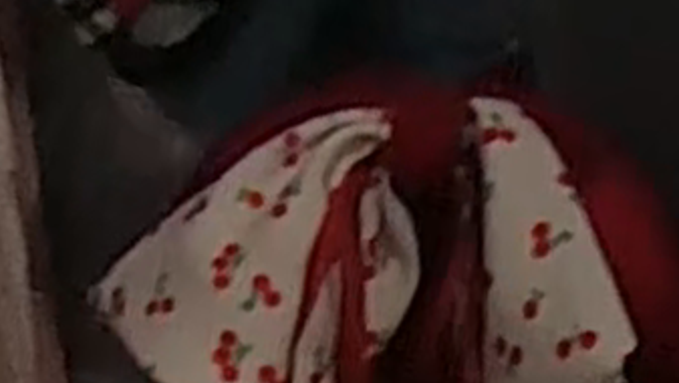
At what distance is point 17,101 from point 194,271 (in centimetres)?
20.6

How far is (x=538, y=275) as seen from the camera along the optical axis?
13.46 inches

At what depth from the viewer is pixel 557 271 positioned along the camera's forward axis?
341 mm

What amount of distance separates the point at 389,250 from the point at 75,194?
230 mm

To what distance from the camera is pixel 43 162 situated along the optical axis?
0.59 meters

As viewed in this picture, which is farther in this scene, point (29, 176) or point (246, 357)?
point (29, 176)

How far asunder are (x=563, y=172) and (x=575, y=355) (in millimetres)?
48

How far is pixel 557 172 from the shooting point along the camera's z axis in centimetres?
35.6

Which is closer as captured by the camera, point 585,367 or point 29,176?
point 585,367

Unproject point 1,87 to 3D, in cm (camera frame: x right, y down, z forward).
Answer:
(-11.5, -3.5, 54.2)

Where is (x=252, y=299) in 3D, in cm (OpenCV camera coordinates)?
(-2.0, 2.5, 37.1)

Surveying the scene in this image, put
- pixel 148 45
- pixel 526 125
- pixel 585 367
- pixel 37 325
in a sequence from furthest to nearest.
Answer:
pixel 37 325 > pixel 148 45 > pixel 526 125 > pixel 585 367

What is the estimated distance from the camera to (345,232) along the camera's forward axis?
15.10 inches

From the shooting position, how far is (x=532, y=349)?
0.34 metres

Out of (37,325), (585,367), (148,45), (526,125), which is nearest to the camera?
(585,367)

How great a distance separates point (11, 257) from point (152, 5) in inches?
5.65

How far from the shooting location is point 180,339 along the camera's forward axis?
37.4 centimetres

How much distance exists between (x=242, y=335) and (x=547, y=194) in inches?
3.14

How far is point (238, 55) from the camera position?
1.440 feet

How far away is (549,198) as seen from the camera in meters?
0.35

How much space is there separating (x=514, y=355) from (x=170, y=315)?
87 mm

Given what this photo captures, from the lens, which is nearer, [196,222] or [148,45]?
[196,222]

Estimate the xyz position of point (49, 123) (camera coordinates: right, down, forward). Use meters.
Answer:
(-0.108, -0.025, 0.596)
